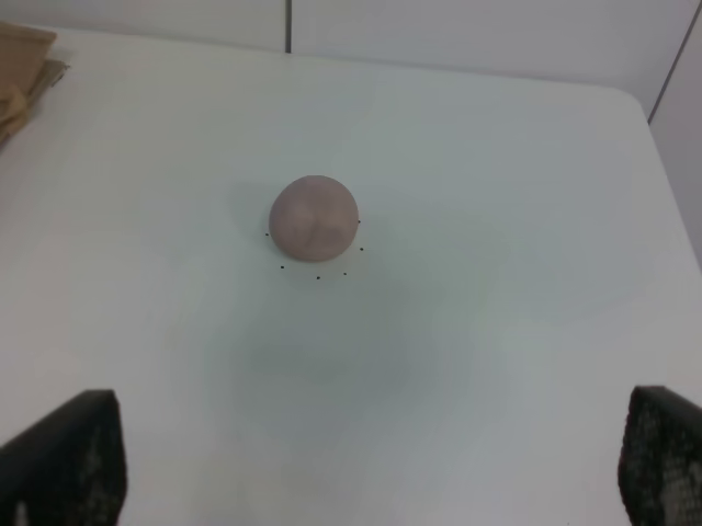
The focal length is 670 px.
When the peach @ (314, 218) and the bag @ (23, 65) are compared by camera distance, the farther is the bag.
